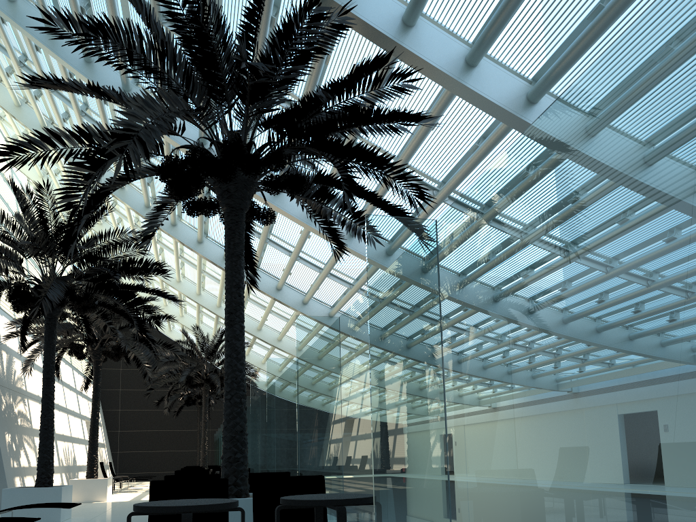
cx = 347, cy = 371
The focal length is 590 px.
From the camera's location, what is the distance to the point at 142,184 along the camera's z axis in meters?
17.1

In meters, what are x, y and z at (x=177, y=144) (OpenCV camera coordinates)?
(-3.73, -4.95, 12.93)

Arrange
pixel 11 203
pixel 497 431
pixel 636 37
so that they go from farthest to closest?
1. pixel 11 203
2. pixel 497 431
3. pixel 636 37

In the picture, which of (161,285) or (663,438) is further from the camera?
(161,285)

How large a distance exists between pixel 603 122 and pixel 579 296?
0.71 metres

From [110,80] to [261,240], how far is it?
5150mm

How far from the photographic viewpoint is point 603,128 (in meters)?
2.41

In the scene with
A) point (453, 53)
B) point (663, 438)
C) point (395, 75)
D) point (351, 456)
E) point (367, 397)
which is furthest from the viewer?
point (453, 53)

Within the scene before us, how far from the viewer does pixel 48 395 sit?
38.3ft

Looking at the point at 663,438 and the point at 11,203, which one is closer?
the point at 663,438

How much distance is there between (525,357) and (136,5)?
20.6ft

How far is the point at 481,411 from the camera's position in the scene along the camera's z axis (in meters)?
3.40

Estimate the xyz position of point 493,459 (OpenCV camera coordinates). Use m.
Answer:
(0.80, 0.48, 3.25)

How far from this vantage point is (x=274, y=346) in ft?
83.1

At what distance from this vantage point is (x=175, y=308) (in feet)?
99.5

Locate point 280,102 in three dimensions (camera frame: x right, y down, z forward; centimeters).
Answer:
(-77, -307, 677)

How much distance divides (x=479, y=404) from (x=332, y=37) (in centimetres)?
531

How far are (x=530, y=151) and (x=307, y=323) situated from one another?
159 inches

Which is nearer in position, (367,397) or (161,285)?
(367,397)

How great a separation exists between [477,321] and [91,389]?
32.5 metres

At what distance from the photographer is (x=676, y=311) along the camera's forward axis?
2.03 m

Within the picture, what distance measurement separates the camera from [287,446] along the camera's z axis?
30.4ft

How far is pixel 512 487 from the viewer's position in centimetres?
306
